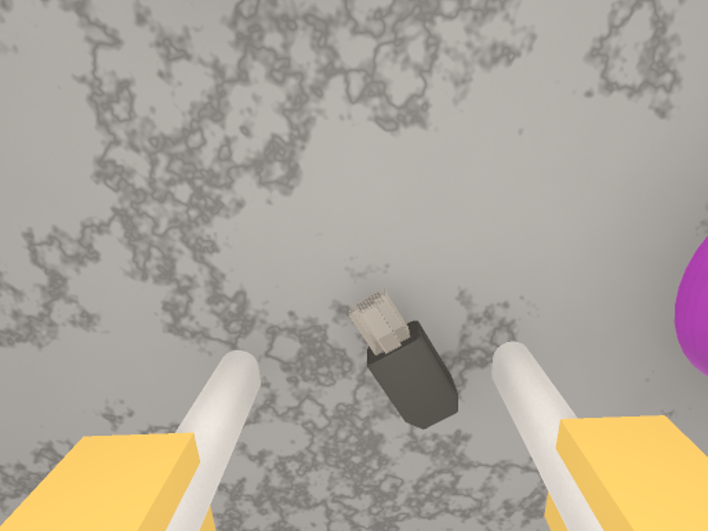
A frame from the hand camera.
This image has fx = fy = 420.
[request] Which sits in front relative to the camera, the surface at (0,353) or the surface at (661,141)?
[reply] The surface at (661,141)
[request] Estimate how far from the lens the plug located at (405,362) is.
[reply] ~116 mm
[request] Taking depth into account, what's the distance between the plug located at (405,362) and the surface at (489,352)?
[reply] ~32 mm
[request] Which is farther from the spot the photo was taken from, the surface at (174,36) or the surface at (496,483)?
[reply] The surface at (496,483)
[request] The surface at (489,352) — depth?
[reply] ~130 mm
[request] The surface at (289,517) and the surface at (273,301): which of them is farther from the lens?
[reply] The surface at (289,517)
